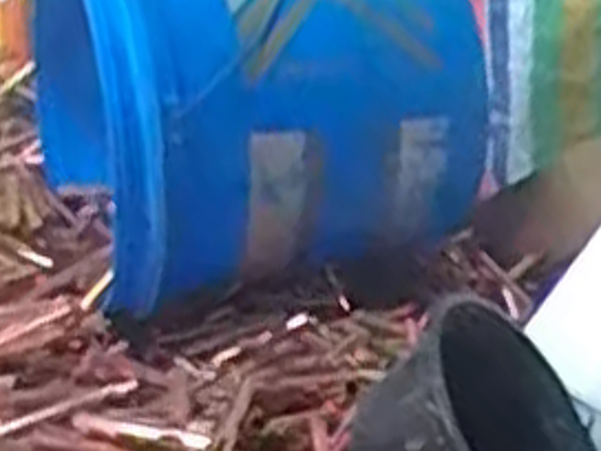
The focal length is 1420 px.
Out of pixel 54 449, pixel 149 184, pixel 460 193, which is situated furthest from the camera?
pixel 460 193

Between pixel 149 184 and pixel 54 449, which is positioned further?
pixel 149 184

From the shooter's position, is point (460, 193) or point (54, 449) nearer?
point (54, 449)

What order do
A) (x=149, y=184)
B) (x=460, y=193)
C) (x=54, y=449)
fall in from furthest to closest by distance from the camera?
(x=460, y=193), (x=149, y=184), (x=54, y=449)

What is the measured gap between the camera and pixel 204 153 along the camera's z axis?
921mm

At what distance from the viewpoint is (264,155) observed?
0.921 meters

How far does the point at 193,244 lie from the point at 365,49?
179 mm

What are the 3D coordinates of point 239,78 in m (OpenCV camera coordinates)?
(-0.039, -0.094, 0.924)

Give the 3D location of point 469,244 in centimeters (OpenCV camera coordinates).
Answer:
(13.2, 1.5, 110.6)

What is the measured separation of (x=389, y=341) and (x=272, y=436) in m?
0.148

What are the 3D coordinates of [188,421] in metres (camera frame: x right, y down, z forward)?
(-0.065, 0.114, 0.825)

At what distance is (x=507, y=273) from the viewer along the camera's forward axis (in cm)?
111.2

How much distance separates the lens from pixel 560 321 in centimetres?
93.9

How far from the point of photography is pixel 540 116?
4.247 ft

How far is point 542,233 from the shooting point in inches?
44.75

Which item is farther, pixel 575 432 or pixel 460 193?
pixel 460 193

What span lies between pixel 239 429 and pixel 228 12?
281mm

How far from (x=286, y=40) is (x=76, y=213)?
10.15 inches

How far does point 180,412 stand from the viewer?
0.841 m

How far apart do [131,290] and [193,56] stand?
16.5 centimetres

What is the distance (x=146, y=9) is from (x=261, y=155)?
0.380ft

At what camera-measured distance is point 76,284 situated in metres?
0.993

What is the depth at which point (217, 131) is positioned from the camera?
3.022 ft
